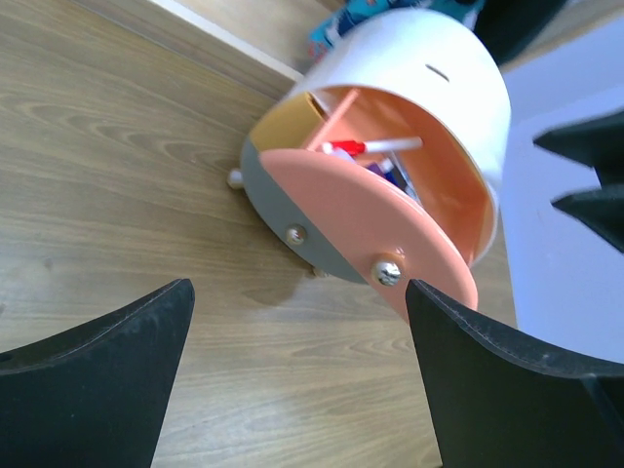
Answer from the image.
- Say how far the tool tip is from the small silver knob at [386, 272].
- 124 mm.
